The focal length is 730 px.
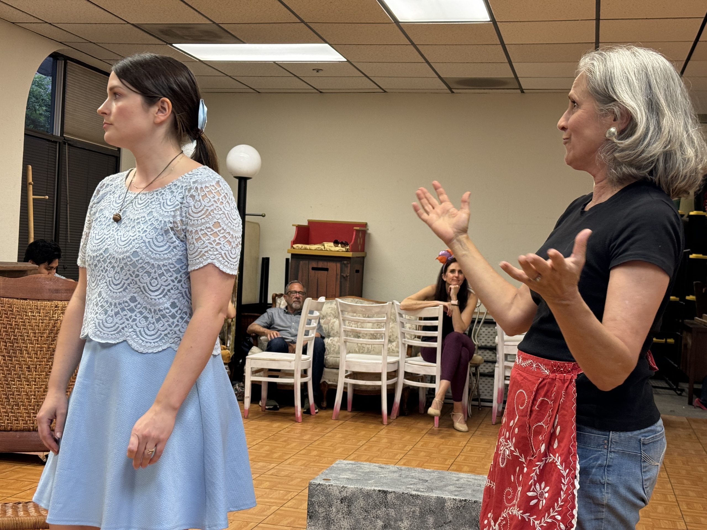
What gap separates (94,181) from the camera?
7590 millimetres

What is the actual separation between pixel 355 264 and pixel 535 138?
2378 mm

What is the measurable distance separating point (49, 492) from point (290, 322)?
507 cm

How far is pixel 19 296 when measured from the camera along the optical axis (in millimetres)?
2012

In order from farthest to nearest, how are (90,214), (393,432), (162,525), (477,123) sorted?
(477,123)
(393,432)
(90,214)
(162,525)

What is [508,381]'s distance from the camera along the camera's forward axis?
638 cm

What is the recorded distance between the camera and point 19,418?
2.03 m

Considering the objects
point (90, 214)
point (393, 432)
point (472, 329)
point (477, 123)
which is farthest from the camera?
point (477, 123)

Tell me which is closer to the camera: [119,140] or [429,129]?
[119,140]

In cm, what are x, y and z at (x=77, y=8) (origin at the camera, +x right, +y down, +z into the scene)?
(-207, -192, 546)

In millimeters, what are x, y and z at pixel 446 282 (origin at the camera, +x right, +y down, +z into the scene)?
(781, 149, 6070)

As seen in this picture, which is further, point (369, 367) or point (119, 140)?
point (369, 367)

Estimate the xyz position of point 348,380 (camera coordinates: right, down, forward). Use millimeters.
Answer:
(-42, 944, 5934)

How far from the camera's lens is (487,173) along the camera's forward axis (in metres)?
7.95

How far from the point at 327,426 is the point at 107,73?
180 inches

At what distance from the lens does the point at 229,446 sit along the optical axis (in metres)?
1.49

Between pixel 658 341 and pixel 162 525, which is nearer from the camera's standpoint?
pixel 162 525

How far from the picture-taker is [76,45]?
6551mm

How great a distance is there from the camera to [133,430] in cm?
131

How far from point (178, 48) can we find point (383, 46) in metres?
1.88

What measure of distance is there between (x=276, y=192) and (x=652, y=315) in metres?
7.65

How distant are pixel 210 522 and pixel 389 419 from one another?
4630 mm

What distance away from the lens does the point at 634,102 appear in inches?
44.2
